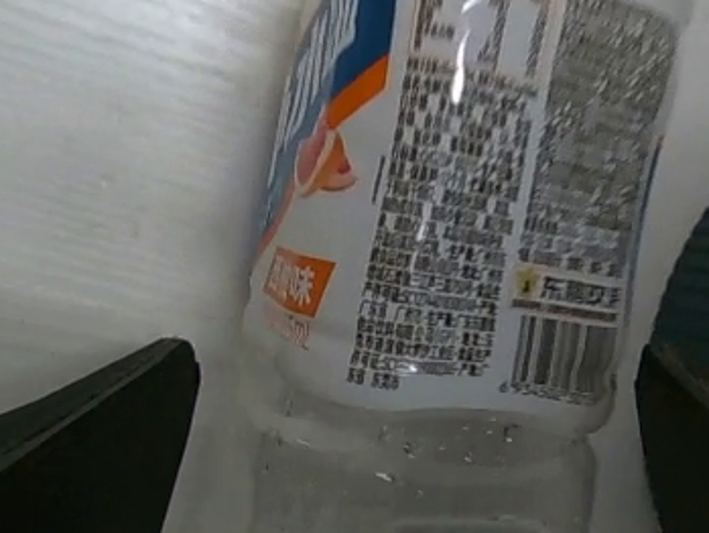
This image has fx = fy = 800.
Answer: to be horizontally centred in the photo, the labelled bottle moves left.
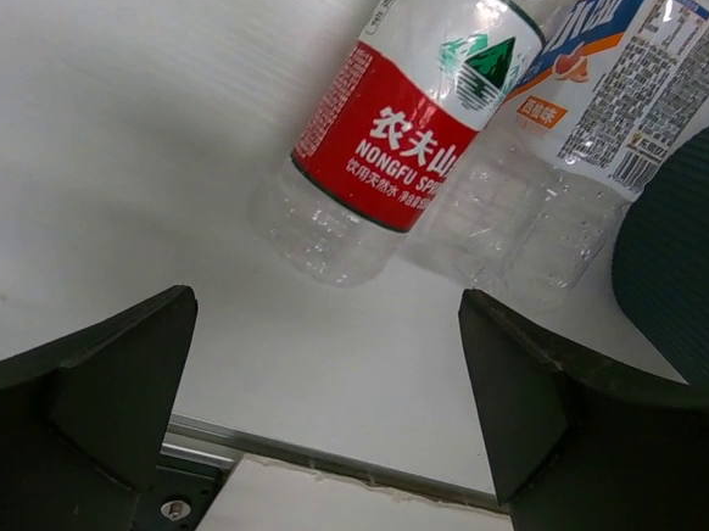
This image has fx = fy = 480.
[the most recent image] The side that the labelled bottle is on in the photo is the right.
